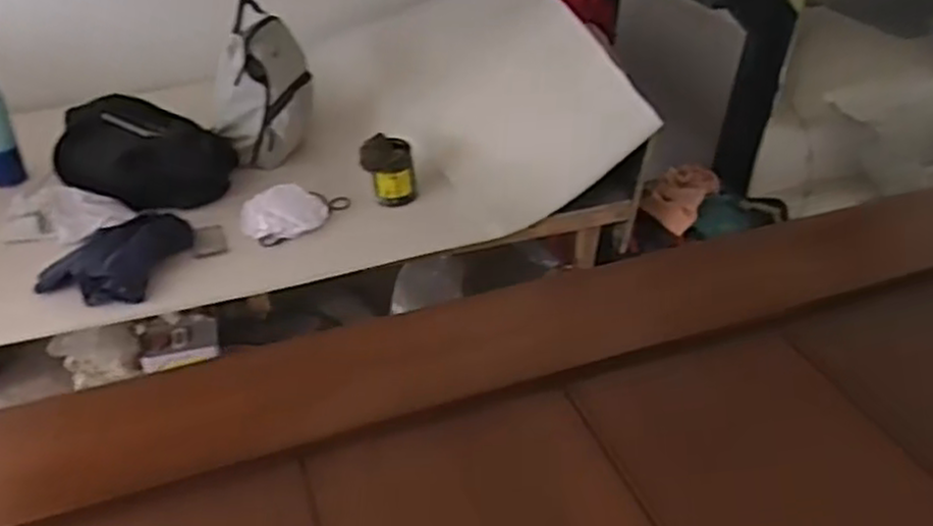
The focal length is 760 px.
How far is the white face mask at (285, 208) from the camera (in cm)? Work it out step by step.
Endpoints: (240, 213), (329, 209)
Physical size: about 20.1 cm
Size in the image = sqrt((329 - 240)^2 + (213 - 209)^2) = 89 px
Depth = focal length * physical size / size in the image = 760 * 20.1 / 89 = 171.6 cm
